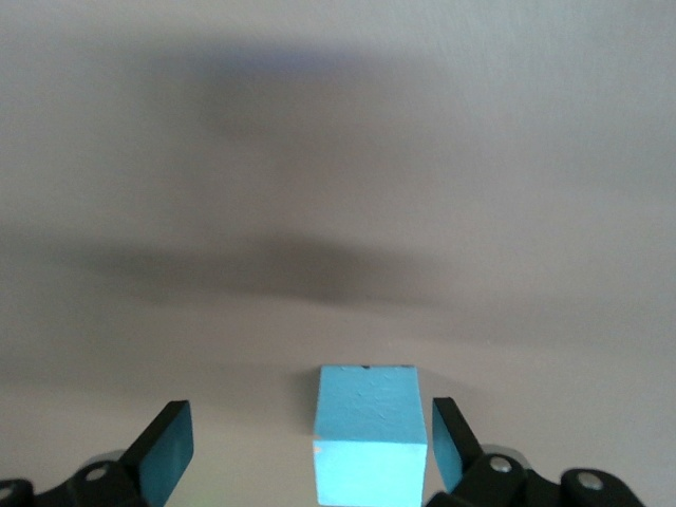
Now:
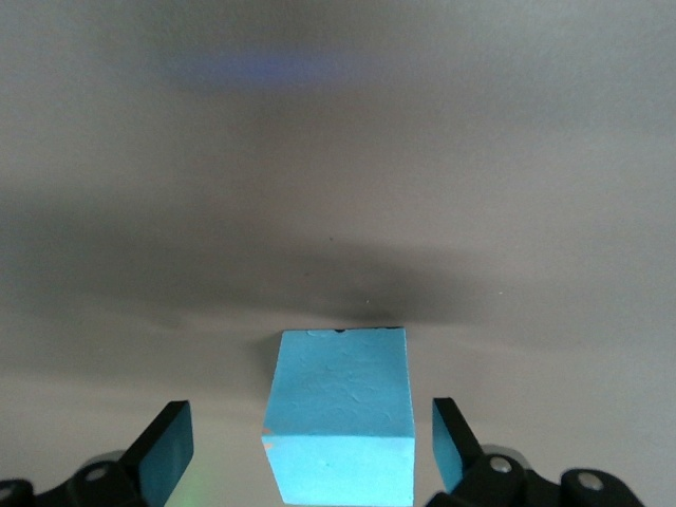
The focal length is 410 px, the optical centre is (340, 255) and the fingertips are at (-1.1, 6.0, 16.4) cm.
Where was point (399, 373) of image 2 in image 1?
[413, 398]
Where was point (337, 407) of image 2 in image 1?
[368, 422]
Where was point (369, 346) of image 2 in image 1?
[389, 379]
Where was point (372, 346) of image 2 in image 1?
[392, 379]
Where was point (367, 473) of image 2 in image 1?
[388, 475]
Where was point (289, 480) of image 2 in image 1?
[327, 481]
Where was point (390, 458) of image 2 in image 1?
[408, 462]
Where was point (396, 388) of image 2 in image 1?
[412, 409]
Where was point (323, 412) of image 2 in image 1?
[358, 425]
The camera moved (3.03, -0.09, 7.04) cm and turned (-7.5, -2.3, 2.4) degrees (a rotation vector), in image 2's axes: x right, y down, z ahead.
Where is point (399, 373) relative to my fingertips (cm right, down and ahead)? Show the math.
Same point in image 1: (413, 398)
Lens distortion: small
With the camera's turn undone = (413, 398) rotated by (7.5, 2.3, -2.4) degrees = (432, 338)
Disparity in y = 338 - 373 = -35 px
Pixels from centre = 338 - 255 = 83 px
Depth = (focal length * move down - pixels from centre * move ahead) / disparity = (410 * (-0.09) - 83 * 7.04) / (-35) = (-36.9 - 584.32) / (-35) = -621.22 / (-35) = 17.7 cm
Right of the camera = (x - centre x) * depth / focal length = (399 - 340) * 17.7 / 410 = 2.5 cm
Down from the camera = (y - centre y) * depth / focal length = (373 - 255) * 17.7 / 410 = 5.1 cm
From the fingertips = (right, down, depth) - fingertips = (2.5, 5.1, 17.7) - (-1.1, 6.0, 16.4) = (3.6, -0.9, 1.3) cm
Between the fingers? maybe
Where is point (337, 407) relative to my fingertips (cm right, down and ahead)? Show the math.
Same point in image 1: (368, 422)
Lens distortion: small
With the camera's turn undone = (368, 422) rotated by (7.5, 2.3, -2.4) degrees = (389, 361)
Disparity in x = 389 - 337 = 52 px
Pixels from centre = 389 - 340 = 49 px
Depth = (focal length * move right - pixels from centre * move ahead) / disparity = (410 * 3.03 - 49 * 7.04) / 52 = (1242.3 - 344.96) / 52 = 897.34 / 52 = 17.3 cm
Right of the camera = (x - centre x) * depth / focal length = (337 - 340) * 17.3 / 410 = -0.1 cm
Down from the camera = (y - centre y) * depth / focal length = (407 - 255) * 17.3 / 410 = 6.4 cm
From the fingertips = (right, down, depth) - fingertips = (-0.1, 6.4, 17.3) - (-1.1, 6.0, 16.4) = (1.0, 0.4, 0.9) cm
Between the fingers? maybe
